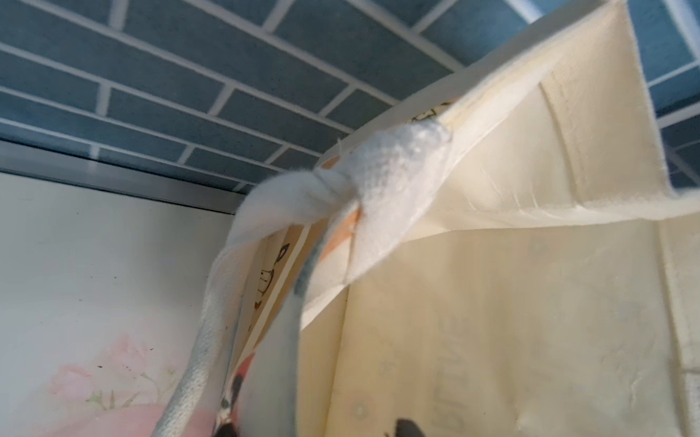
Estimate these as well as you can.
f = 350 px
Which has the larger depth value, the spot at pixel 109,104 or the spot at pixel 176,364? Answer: the spot at pixel 176,364
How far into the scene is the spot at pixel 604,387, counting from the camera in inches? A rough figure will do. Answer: 8 inches
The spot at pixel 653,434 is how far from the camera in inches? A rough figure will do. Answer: 7 inches
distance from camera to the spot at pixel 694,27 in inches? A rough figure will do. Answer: 8 inches
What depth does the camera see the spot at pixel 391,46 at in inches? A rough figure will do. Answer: 8 inches
